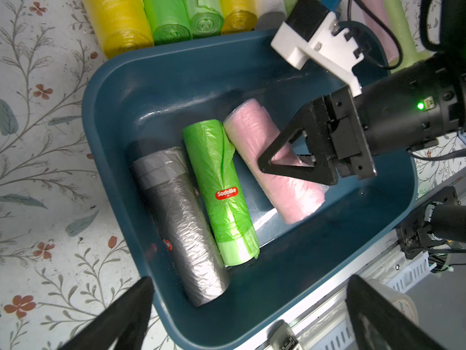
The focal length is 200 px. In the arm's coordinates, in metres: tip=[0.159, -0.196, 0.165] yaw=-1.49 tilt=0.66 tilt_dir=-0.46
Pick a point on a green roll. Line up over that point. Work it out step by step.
Green roll: at (223, 187)
Where the gripper would land: (207, 237)
Gap right in the image ≈ 0.014 m
Gap up in the image ≈ 0.047 m
Image right, in the arm's axes = (cos(yaw), sin(yaw)) = (cos(-1.49), sin(-1.49)) = (0.081, -0.997)
Image up, in the arm's axes = (-sin(yaw), cos(yaw)) = (0.997, 0.081)
Move = gap right * image right + gap up * image up = 0.014 * (0.081, -0.997) + 0.047 * (0.997, 0.081) = (0.048, -0.010) m
Goal = tip + move = (0.159, -0.196) + (0.048, -0.010) = (0.207, -0.206) m
Distance to move = sqrt(0.048^2 + (-0.010)^2) = 0.049 m
Lined up before moving (within 0.02 m)? 0.049 >= 0.02, so no
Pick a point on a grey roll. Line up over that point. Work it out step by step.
Grey roll: at (181, 218)
Where the gripper would land: (207, 237)
Gap right in the image ≈ -0.026 m
Gap up in the image ≈ 0.019 m
Image right, in the arm's axes = (cos(yaw), sin(yaw)) = (cos(-1.49), sin(-1.49)) = (0.081, -0.997)
Image up, in the arm's axes = (-sin(yaw), cos(yaw)) = (0.997, 0.081)
Move = gap right * image right + gap up * image up = -0.026 * (0.081, -0.997) + 0.019 * (0.997, 0.081) = (0.017, 0.027) m
Goal = tip + move = (0.159, -0.196) + (0.017, 0.027) = (0.176, -0.169) m
Distance to move = sqrt(0.017^2 + 0.027^2) = 0.032 m
Lined up before moving (within 0.02 m)? 0.032 >= 0.02, so no
